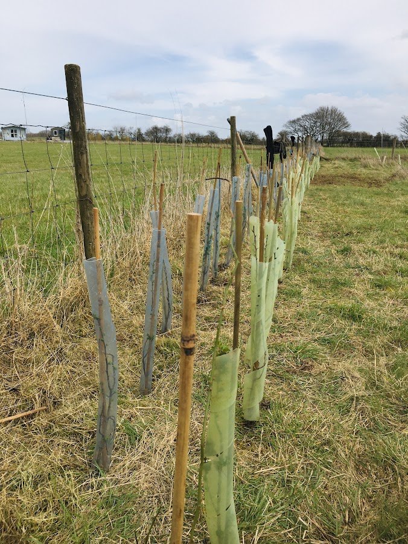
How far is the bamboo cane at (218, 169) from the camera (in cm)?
330.1
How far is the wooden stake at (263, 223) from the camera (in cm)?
155.9
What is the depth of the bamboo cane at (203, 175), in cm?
293.5
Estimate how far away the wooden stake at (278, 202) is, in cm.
283.1
